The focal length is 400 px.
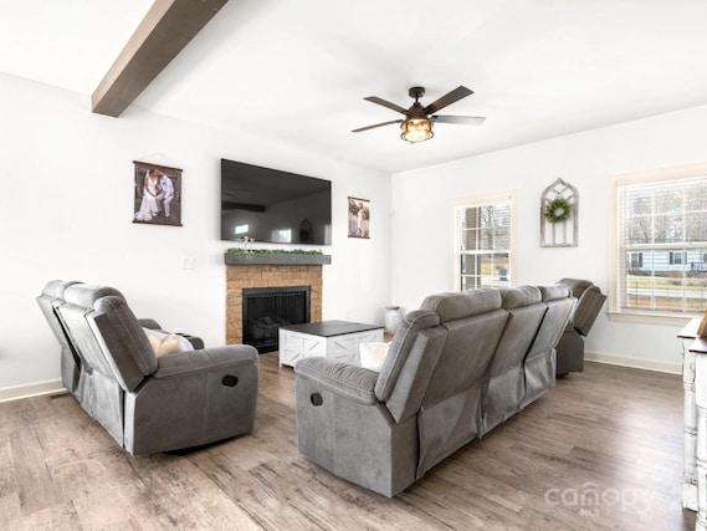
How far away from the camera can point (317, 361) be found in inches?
88.5

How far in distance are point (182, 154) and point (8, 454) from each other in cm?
322

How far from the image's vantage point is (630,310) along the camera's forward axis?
457 centimetres

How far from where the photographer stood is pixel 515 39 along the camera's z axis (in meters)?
2.91

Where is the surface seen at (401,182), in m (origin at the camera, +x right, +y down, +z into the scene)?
(0.86, -1.46, 7.02)

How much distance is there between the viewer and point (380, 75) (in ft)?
11.4

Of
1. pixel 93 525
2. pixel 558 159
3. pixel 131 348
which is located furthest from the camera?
pixel 558 159

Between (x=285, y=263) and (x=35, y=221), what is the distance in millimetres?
2599

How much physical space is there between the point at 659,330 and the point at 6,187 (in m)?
6.60

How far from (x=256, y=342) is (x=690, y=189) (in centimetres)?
533

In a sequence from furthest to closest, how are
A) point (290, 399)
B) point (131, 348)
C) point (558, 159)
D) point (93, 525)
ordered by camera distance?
point (558, 159), point (290, 399), point (131, 348), point (93, 525)

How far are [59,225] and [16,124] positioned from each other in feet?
3.00

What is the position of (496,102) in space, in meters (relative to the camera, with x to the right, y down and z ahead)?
(1.46, -1.65, 4.03)

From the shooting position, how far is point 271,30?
2.87 m

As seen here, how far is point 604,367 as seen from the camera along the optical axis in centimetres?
447

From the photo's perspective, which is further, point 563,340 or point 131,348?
point 563,340

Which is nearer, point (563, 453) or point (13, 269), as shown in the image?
point (563, 453)

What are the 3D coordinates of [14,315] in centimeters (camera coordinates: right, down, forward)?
(-297, 44, 362)

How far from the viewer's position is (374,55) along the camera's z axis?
10.4 ft

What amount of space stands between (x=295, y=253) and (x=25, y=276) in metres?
2.82

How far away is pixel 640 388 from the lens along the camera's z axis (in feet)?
12.0

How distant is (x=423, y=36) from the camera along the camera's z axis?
2.92 m

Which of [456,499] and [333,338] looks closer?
[456,499]
